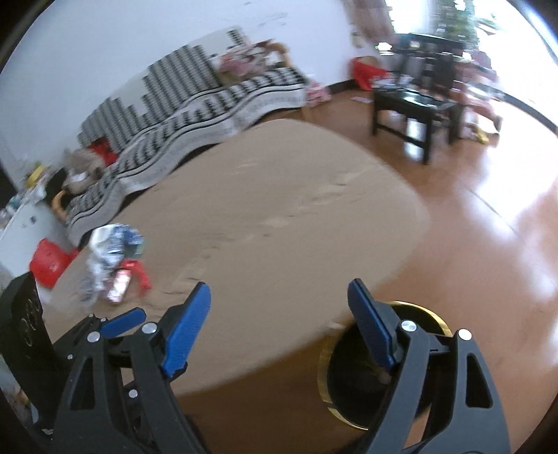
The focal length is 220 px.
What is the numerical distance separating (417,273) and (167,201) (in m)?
0.746

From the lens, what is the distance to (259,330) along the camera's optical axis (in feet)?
0.669

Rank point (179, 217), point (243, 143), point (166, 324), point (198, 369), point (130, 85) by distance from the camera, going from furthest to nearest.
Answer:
point (130, 85) → point (243, 143) → point (179, 217) → point (198, 369) → point (166, 324)

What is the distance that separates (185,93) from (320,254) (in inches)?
57.27

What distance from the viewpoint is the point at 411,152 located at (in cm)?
92.1

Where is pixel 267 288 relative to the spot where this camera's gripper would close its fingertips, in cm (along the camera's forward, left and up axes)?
(10.3, 1.5, -3.0)

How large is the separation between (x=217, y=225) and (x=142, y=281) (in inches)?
6.49

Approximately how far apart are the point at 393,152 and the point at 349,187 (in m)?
0.906

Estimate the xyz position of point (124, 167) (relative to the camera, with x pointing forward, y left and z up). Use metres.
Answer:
(0.850, 0.798, 0.315)

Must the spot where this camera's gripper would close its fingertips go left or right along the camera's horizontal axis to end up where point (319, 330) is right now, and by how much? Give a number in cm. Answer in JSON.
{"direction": "right", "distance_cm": 3.7}

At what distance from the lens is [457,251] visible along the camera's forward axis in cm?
55.4

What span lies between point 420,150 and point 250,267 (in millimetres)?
1125

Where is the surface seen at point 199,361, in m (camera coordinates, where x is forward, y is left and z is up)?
(0.196, 0.091, -0.151)

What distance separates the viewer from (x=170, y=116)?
114.7cm

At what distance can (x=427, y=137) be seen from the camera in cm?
75.3

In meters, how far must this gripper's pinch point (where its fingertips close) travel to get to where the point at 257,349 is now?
0.107

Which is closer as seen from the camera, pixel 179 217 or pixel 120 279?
pixel 120 279

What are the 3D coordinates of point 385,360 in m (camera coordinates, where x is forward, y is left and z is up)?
(0.061, -0.039, -0.048)

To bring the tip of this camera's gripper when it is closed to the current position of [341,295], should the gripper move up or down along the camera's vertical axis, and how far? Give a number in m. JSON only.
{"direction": "down", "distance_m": 0.030}

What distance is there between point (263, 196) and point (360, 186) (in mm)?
150

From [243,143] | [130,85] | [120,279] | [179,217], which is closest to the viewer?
[120,279]

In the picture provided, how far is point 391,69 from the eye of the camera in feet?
5.174

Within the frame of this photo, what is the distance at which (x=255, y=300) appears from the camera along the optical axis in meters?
0.228

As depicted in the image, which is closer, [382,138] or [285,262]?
[285,262]

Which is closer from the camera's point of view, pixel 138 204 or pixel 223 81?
pixel 138 204

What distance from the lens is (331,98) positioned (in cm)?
166.5

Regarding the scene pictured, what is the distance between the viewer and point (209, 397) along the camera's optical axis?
20.31 inches
